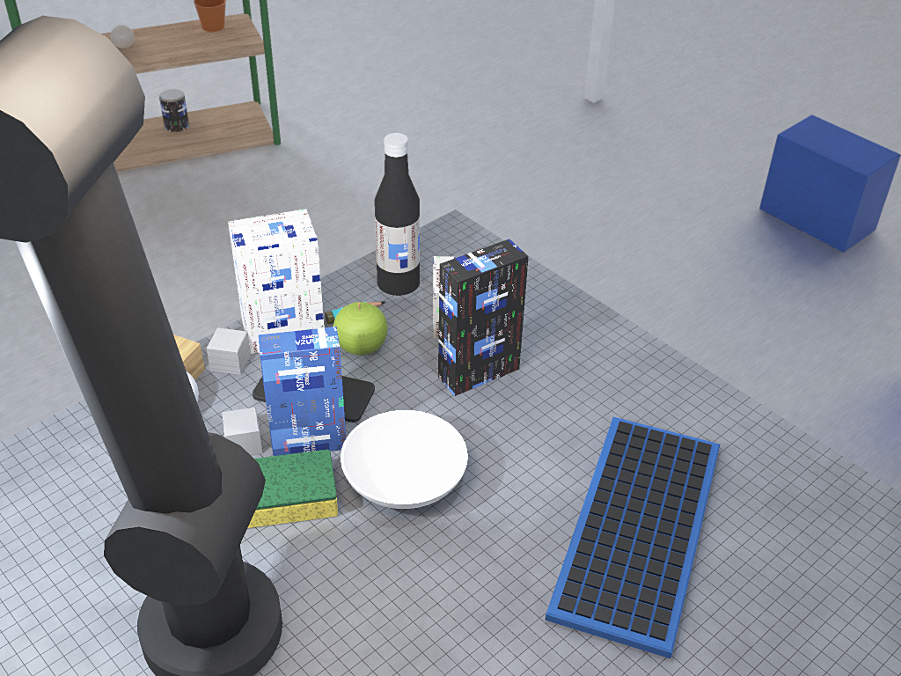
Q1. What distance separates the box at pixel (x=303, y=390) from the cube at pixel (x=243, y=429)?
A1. ~0.10 metres.

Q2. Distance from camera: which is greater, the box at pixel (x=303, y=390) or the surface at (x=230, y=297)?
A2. The surface at (x=230, y=297).

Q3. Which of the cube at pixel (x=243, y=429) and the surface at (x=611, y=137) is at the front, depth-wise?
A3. The cube at pixel (x=243, y=429).

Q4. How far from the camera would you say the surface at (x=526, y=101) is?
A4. ~3.50 metres.

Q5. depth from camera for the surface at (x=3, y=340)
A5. ~2.59 metres.

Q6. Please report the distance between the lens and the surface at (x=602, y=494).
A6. ~1.22 metres.

